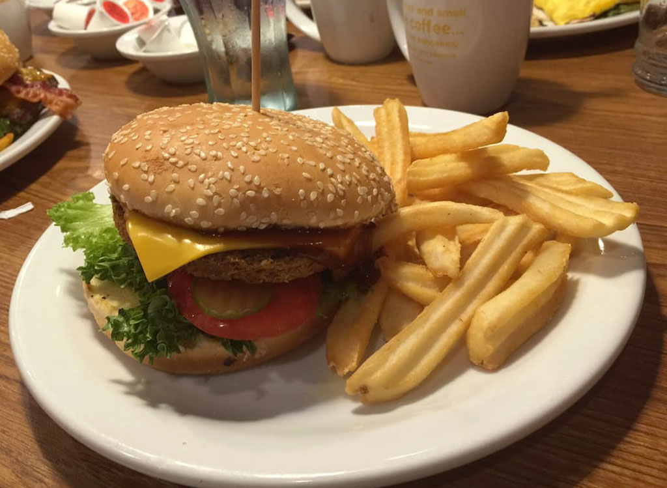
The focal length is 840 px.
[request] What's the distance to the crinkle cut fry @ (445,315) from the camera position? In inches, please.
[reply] 11.9 in.
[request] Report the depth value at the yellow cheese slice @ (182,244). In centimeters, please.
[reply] 31.2 cm.
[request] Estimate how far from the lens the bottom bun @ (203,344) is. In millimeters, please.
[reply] 329 mm.
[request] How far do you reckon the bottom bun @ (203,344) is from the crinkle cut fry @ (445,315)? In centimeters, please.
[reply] 9.6 cm.
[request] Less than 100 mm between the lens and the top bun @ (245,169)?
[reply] No.
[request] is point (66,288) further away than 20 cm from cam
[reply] Yes.
